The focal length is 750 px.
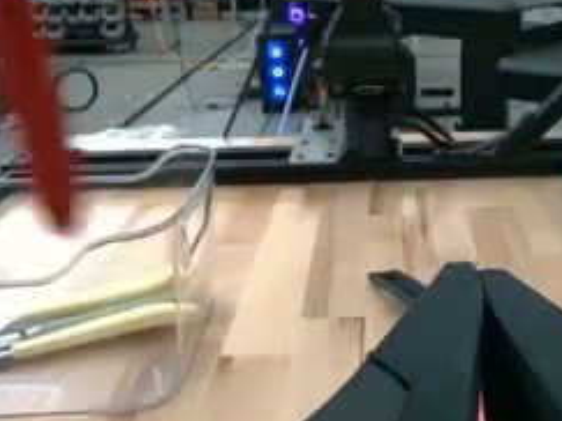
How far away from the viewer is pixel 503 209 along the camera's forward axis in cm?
54.7

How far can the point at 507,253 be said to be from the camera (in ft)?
1.591

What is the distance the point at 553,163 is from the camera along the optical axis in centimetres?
61.4

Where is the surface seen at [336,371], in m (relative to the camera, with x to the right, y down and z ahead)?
(0.030, 0.082, 0.388)

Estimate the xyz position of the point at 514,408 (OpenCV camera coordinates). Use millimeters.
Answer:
(26, 22, 81)

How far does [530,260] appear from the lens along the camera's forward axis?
471mm

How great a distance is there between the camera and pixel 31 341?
40.7 centimetres

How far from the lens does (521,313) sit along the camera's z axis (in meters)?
0.086

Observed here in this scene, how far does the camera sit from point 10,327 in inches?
16.67

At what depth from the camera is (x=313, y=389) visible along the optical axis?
1.231 ft

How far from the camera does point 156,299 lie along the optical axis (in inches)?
17.07
